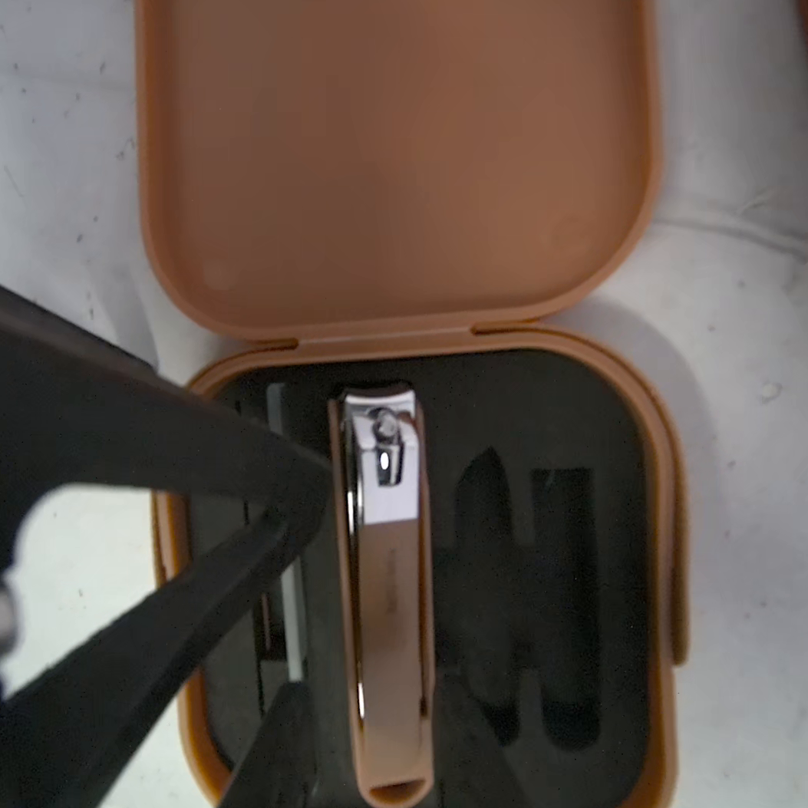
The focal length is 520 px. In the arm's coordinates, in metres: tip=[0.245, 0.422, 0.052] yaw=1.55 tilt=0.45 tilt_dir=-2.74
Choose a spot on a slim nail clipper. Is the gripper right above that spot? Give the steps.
Slim nail clipper: pixel (387, 571)
Spot straight below the gripper: (379, 678)
Gap right in the image: about 0.002 m
Gap up in the image: about 0.021 m
Image right, in the arm's axes = (cos(yaw), sin(yaw)) = (cos(1.55), sin(1.55)) = (0.021, 1.000)
Image up, in the arm's axes = (-sin(yaw), cos(yaw)) = (-1.000, 0.021)
Move = gap right * image right + gap up * image up = 0.002 * (0.021, 1.000) + 0.021 * (-1.000, 0.021) = (-0.021, 0.002) m
New position = tip + move = (0.245, 0.422) + (-0.021, 0.002) = (0.224, 0.424) m
Length of the move = sqrt((-0.021)^2 + 0.002^2) = 0.021 m
Lined up (within 0.02 m)? 0.021 >= 0.02, so no
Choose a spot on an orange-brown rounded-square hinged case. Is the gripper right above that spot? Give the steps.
Orange-brown rounded-square hinged case: pixel (665, 571)
Spot straight below the gripper: (379, 678)
Gap right in the image: about 0.056 m
Gap up in the image: about 0.022 m
Image right, in the arm's axes = (cos(yaw), sin(yaw)) = (cos(1.55), sin(1.55)) = (0.021, 1.000)
Image up, in the arm's axes = (-sin(yaw), cos(yaw)) = (-1.000, 0.021)
Move = gap right * image right + gap up * image up = 0.056 * (0.021, 1.000) + 0.022 * (-1.000, 0.021) = (-0.021, 0.056) m
New position = tip + move = (0.245, 0.422) + (-0.021, 0.056) = (0.224, 0.478) m
Length of the move = sqrt((-0.021)^2 + 0.056^2) = 0.060 m
Lined up (within 0.02 m)? 0.060 >= 0.02, so no
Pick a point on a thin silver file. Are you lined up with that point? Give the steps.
Thin silver file: pixel (295, 601)
Spot straight below the gripper: (379, 678)
Gap right in the image: about -0.019 m
Gap up in the image: about 0.012 m
Image right, in the arm's axes = (cos(yaw), sin(yaw)) = (cos(1.55), sin(1.55)) = (0.021, 1.000)
Image up, in the arm's axes = (-sin(yaw), cos(yaw)) = (-1.000, 0.021)
Move = gap right * image right + gap up * image up = -0.019 * (0.021, 1.000) + 0.012 * (-1.000, 0.021) = (-0.012, -0.019) m
New position = tip + move = (0.245, 0.422) + (-0.012, -0.019) = (0.233, 0.403) m
Length of the move = sqrt((-0.012)^2 + (-0.019)^2) = 0.022 m
Lined up (within 0.02 m)? 0.022 >= 0.02, so no
